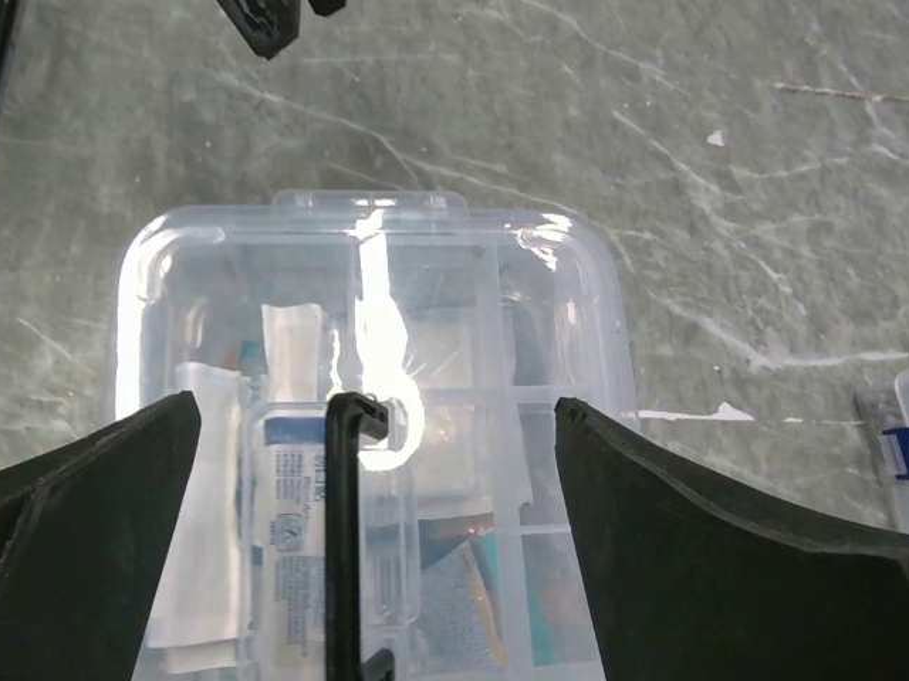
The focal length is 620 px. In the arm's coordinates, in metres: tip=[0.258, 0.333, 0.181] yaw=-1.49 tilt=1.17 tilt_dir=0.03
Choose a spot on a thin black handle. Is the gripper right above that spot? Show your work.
Thin black handle: at (355, 414)
Going straight down, the gripper lands at: (366, 426)
Offset right in the picture ≈ -0.003 m
Offset up in the picture ≈ 0.003 m
Picture right, in the arm's axes = (cos(yaw), sin(yaw)) = (cos(-1.49), sin(-1.49)) = (0.081, -0.997)
Picture up, in the arm's axes = (-sin(yaw), cos(yaw)) = (0.997, 0.081)
Move = offset right · picture right + offset up · picture up = -0.003 · (0.081, -0.997) + 0.003 · (0.997, 0.081) = (0.003, 0.003) m
Target = tip + move = (0.258, 0.333) + (0.003, 0.003) = (0.261, 0.336) m
Length of the move = √(0.003² + 0.003²) = 0.004 m
Lined up (within 0.02 m)? 0.004 < 0.02, so yes
